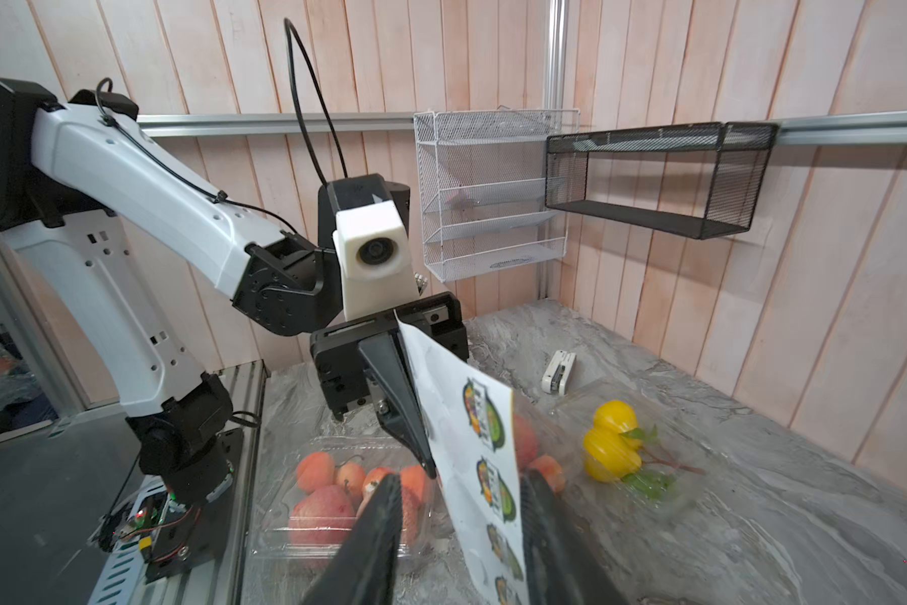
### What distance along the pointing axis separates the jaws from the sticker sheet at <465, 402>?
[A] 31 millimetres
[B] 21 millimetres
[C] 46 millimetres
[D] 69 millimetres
A

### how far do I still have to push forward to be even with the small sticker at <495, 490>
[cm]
1.2 centimetres

